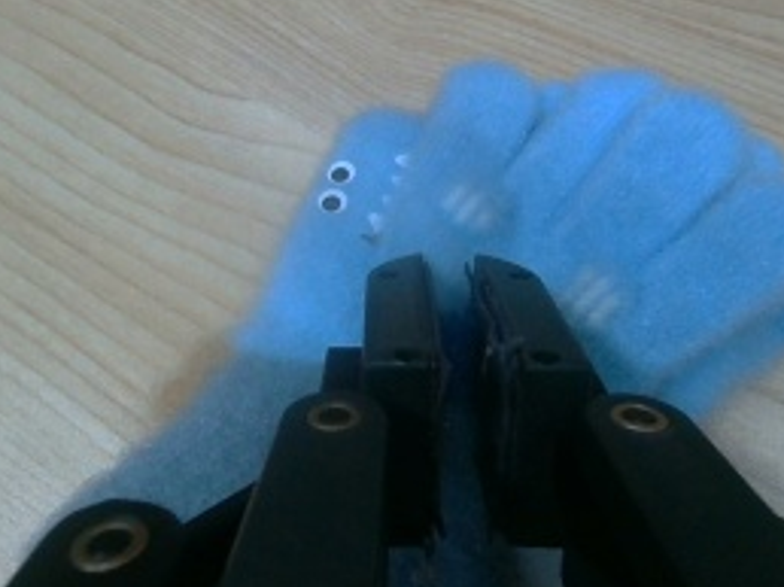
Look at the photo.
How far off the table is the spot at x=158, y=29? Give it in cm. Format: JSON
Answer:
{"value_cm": 0.0}
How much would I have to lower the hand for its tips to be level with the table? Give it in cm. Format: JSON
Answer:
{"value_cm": 1.6}
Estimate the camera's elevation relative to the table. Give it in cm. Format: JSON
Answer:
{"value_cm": 12.2}
